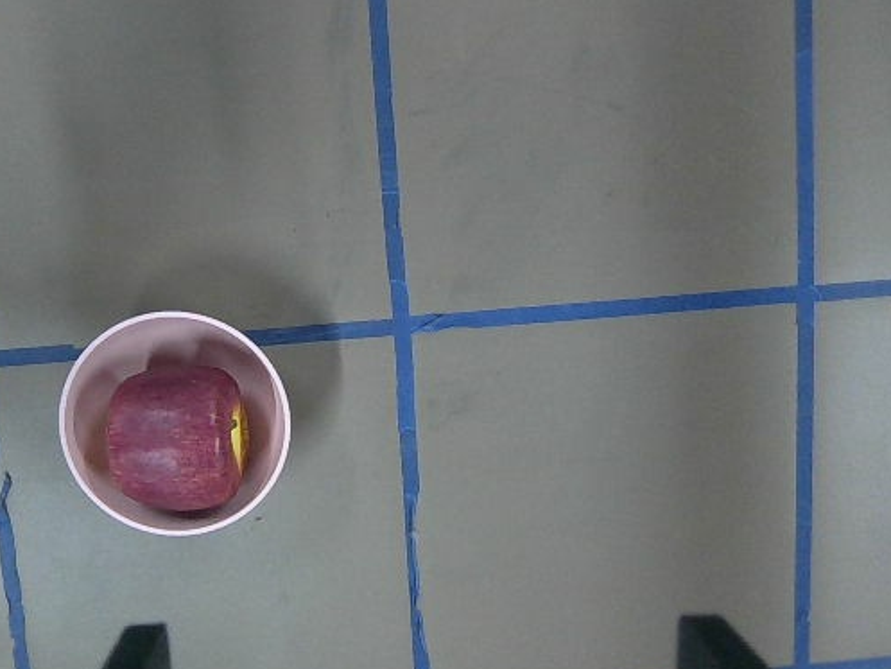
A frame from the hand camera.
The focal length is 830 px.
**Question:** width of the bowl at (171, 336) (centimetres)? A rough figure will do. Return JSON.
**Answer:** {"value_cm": 12}

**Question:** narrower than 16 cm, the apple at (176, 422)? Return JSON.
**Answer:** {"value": true}

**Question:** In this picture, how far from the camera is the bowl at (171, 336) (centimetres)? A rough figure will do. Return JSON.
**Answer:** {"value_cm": 46}

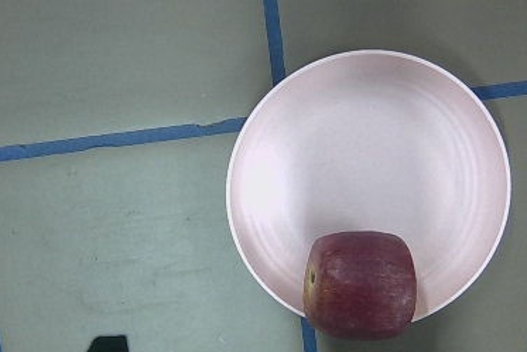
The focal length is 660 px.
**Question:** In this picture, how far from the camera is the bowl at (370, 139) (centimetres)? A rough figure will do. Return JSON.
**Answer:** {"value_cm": 47}

